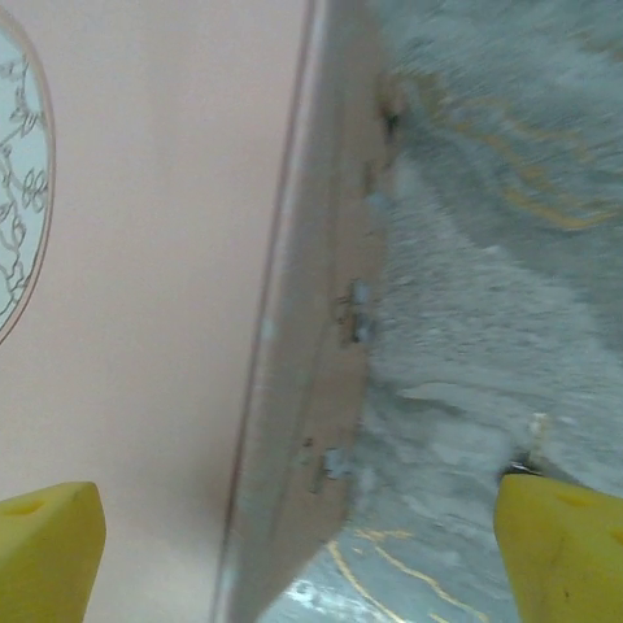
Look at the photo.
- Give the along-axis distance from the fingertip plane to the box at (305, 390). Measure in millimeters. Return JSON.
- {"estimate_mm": 35}
